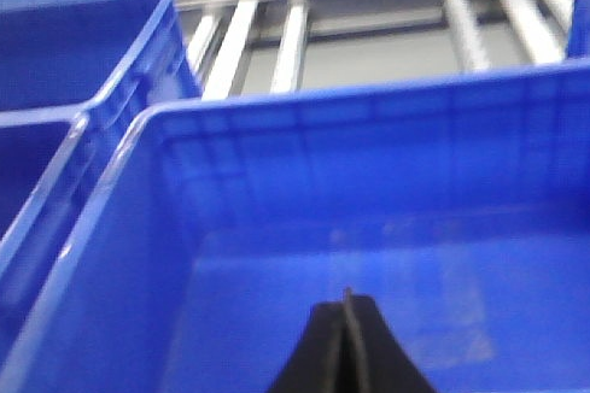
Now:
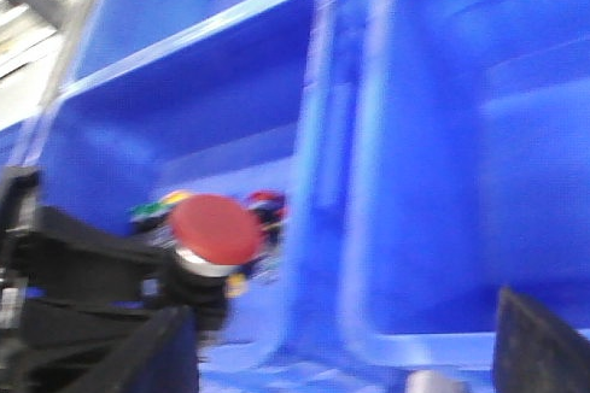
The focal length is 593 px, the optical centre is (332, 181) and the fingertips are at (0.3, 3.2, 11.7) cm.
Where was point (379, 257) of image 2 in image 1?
[48, 350]
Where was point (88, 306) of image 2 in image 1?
out of view
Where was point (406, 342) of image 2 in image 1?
out of view
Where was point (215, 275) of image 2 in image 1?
out of view
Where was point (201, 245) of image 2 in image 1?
out of view
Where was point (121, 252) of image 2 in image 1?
out of view
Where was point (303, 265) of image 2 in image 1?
out of view
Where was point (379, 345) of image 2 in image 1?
out of view
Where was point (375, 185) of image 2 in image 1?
[68, 284]
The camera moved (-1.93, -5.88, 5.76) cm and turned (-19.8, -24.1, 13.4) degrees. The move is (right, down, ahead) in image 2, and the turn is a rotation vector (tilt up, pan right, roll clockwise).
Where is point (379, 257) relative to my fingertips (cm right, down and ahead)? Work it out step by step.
In image 1: (48, 350)
Lens distortion: small
Corrected for the turn = (48, 350) rotated by (19.8, 24.1, -13.4) degrees = (340, 160)
Disparity in y = 160 - 257 = -97 px
Pixels from centre = 160 - 181 = -21 px
Depth = (focal length * move down - pixels from centre * move ahead) / disparity = (593 * (-5.88) - (-21) * 5.76) / (-97) = (-3486.84 - (-120.96)) / (-97) = -3365.88 / (-97) = 34.7 cm
Right of the camera = (x - centre x) * depth / focal length = (379 - 332) * 34.7 / 593 = 2.8 cm
Down from the camera = (y - centre y) * depth / focal length = (257 - 181) * 34.7 / 593 = 4.4 cm
From the fingertips = (right, down, depth) - fingertips = (2.8, 4.4, 34.7) - (0.3, 3.2, 11.7) = (2.5, 1.2, 23.0) cm
Between the fingers? no
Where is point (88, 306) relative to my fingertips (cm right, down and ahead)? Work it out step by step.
In image 1: out of view, so can't triangulate
Estimated depth: about 23.5 cm
Right of the camera = (x - centre x) * depth / focal length = (88 - 332) * 23.5 / 593 = -9.7 cm
Down from the camera = (y - centre y) * depth / focal length = (306 - 181) * 23.5 / 593 = 5.0 cm
From the fingertips = (right, down, depth) - fingertips = (-9.7, 5.0, 23.5) - (0.3, 3.2, 11.7) = (-10.0, 1.8, 11.8) cm
Between the fingers? no
